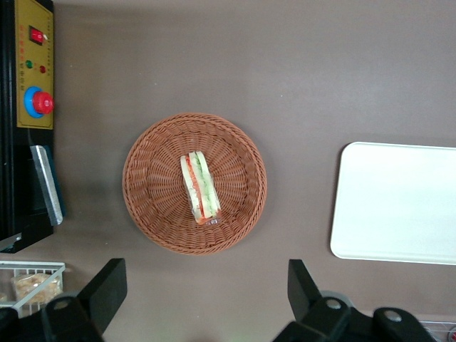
fingertip-to-sandwich located at (204, 202) lateral offset (mm; use signs: + is right): -32
the sandwich located at (204, 202) offset from the jaw tips along pointing direction (mm): 339
